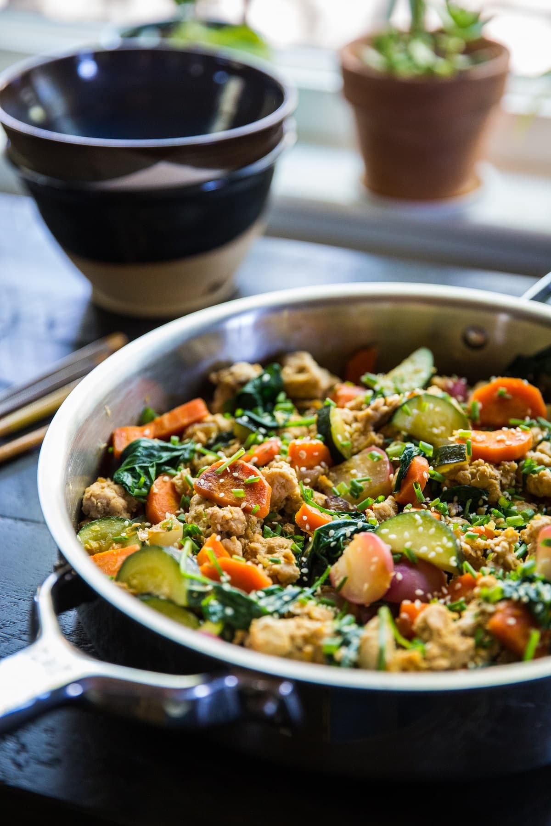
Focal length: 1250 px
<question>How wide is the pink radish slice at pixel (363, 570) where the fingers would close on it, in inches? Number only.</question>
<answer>1.1</answer>
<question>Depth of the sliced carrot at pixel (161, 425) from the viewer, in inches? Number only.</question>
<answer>23.8</answer>
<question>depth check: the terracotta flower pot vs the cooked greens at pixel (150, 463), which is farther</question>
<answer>terracotta flower pot</answer>
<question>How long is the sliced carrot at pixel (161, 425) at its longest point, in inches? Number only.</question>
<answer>1.9</answer>
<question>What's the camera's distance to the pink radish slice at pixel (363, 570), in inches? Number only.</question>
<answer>19.5</answer>
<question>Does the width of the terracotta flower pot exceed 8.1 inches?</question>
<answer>nope</answer>
